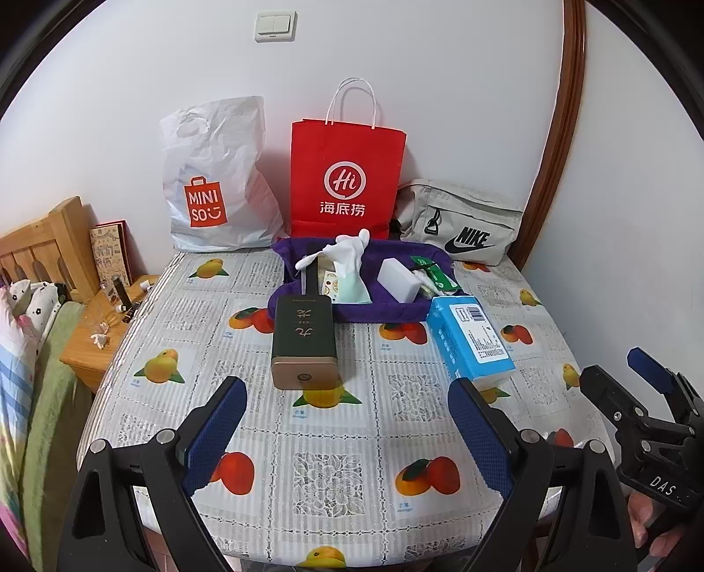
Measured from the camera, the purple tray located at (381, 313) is 0.43 m away.
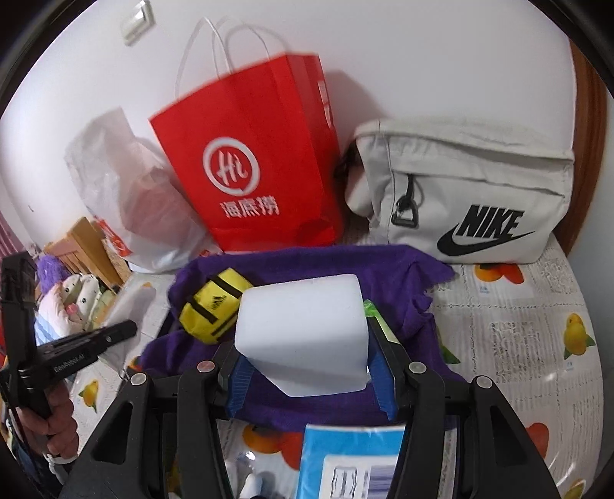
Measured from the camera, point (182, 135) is 0.25 m away.
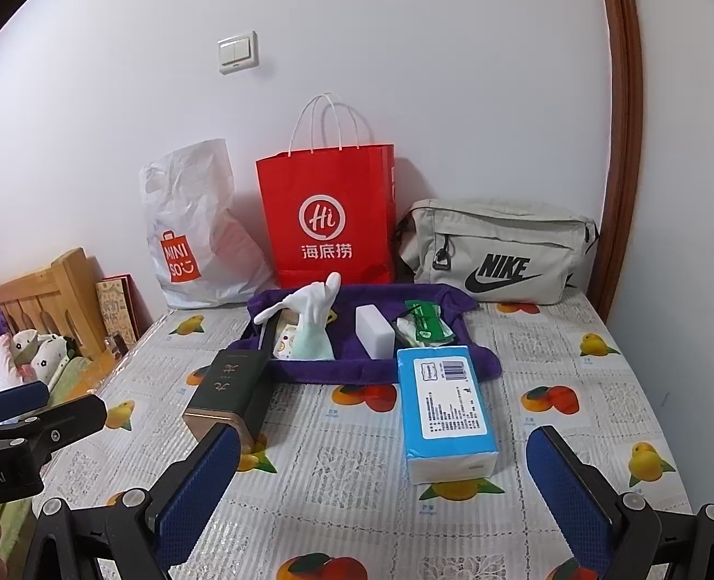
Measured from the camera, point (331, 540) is 0.25 m away.
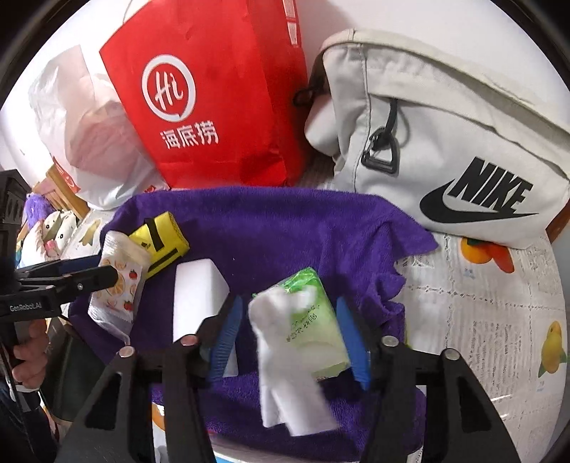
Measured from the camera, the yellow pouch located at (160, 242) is 0.20 m away.
